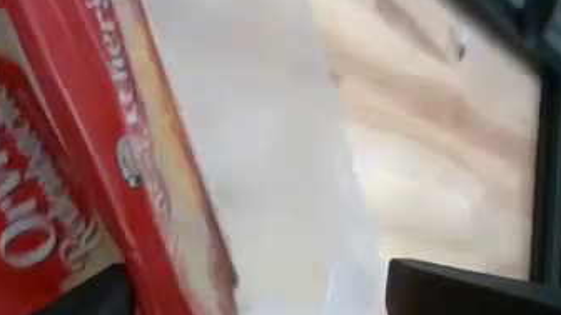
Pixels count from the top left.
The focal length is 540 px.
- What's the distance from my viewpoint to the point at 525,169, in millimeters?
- About 560 mm.
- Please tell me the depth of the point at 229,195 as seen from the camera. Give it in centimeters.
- About 27.6 cm.
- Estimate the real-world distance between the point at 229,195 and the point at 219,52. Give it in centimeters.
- About 7.3 cm.
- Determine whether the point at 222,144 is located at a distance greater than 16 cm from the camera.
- Yes.
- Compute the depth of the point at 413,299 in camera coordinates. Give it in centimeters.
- About 9.6 cm.
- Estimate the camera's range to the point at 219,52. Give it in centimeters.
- About 27.6 cm.
